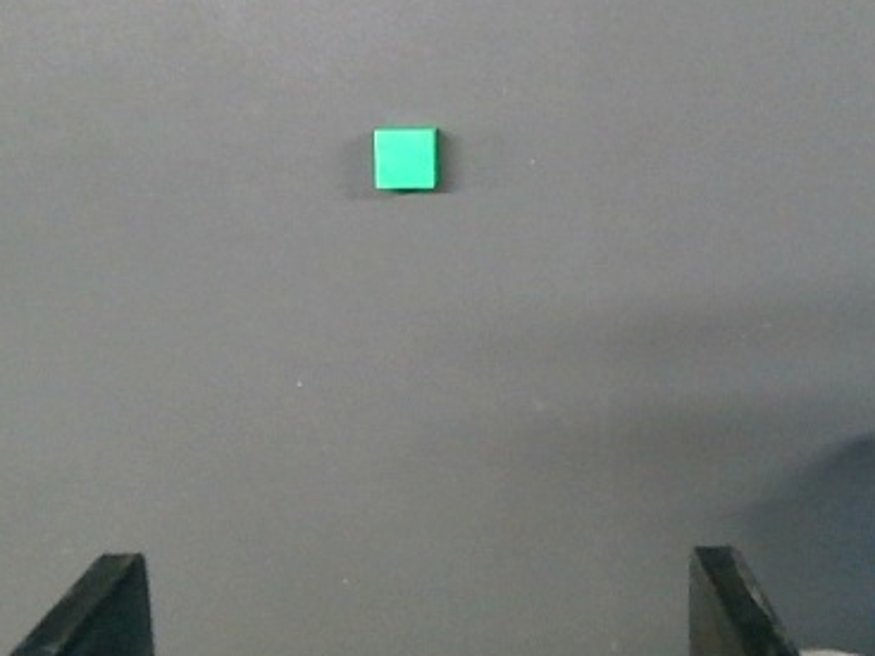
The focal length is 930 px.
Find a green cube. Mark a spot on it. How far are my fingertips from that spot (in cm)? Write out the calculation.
Where the fingertips would meet: at (423, 612), depth ≈ 16.4 cm
Green cube: at (404, 146), depth ≈ 55.1 cm
Forward = object depth - fingertip depth = 55.1 - 16.4 = 38.7 cm
Right of the fingertips ≈ -3.6 cm
Down from the fingertips ≈ -13.2 cm
Total distance = √(forward² + right² + down²) = √(38.7² + (-3.6)² + (-13.2)²) = 41.0 cm
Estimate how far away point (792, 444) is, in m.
0.616
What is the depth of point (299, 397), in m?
0.617
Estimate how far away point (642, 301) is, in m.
0.600
